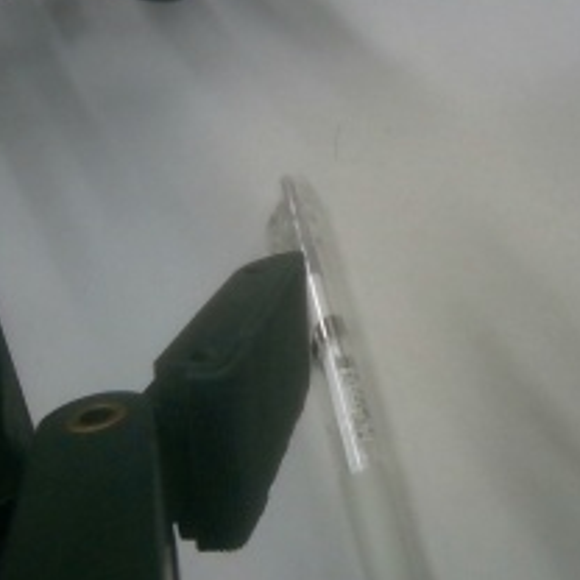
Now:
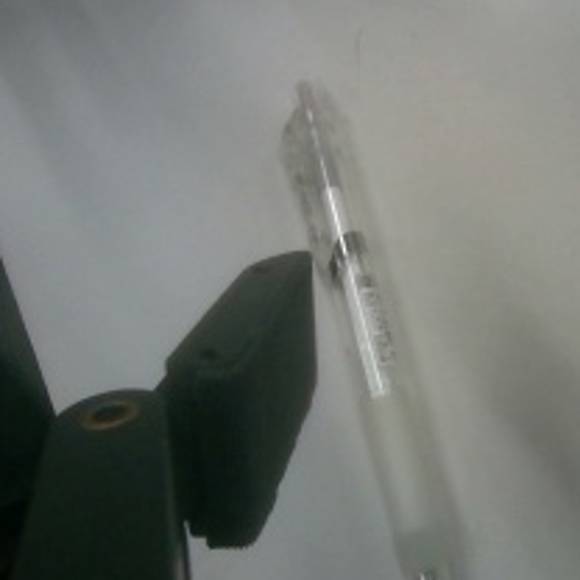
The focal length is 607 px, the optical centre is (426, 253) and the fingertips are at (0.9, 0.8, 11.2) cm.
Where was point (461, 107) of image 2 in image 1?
[432, 193]
